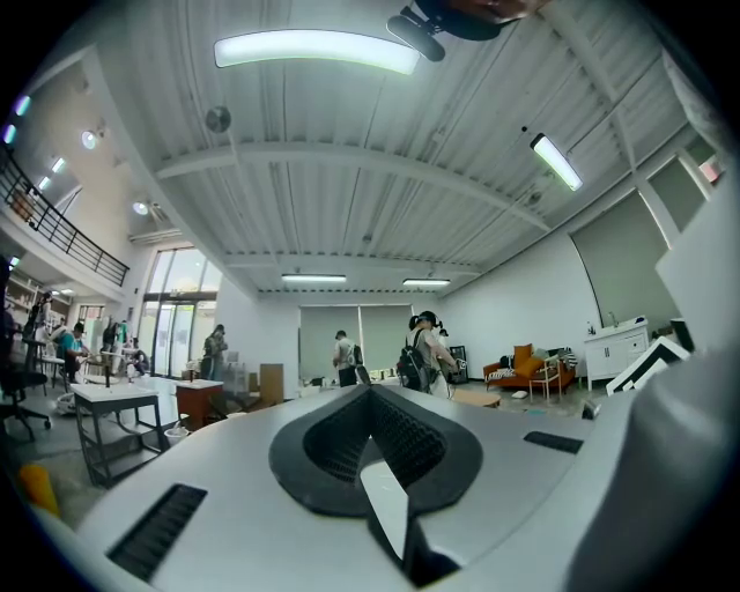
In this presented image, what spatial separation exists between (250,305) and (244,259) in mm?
2017

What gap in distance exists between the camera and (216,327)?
10.102ft

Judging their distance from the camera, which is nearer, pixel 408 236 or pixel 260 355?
pixel 408 236

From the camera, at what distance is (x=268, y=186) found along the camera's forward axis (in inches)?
62.62

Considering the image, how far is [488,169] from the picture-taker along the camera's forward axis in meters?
1.51

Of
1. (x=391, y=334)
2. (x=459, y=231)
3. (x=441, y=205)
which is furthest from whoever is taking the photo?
(x=391, y=334)

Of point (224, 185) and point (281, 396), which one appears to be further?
point (281, 396)

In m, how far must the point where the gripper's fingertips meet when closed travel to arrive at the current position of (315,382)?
4.96

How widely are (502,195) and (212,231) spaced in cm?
412.5

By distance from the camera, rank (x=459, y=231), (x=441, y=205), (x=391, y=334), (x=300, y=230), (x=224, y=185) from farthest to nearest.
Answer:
(x=391, y=334) → (x=459, y=231) → (x=300, y=230) → (x=441, y=205) → (x=224, y=185)

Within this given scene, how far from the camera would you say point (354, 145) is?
1305mm

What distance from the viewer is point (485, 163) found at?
1444 mm

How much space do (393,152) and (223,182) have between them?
182.8cm

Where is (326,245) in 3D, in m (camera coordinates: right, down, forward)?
(-0.729, -0.862, 2.810)

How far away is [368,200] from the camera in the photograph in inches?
78.94

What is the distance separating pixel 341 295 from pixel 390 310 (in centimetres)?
161.0

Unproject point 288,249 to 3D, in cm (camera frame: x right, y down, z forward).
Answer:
(-139.1, -81.8, 275.8)

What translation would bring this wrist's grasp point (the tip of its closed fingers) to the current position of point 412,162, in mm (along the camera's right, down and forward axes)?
(403, -1371, 1319)

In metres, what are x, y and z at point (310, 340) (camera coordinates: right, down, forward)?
(-1.629, 1.194, 4.547)

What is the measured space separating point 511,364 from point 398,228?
12.151ft

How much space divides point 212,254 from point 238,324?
7.966ft

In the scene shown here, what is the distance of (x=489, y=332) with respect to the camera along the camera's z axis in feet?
12.44

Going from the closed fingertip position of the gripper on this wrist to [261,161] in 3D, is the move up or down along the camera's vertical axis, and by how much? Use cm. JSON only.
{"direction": "up", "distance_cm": 122.4}

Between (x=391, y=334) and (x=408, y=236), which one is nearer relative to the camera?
(x=408, y=236)

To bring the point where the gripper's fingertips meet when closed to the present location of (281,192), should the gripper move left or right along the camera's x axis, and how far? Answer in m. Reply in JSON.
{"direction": "left", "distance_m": 1.028}

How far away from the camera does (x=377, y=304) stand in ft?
17.34

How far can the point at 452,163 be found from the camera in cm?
149.4
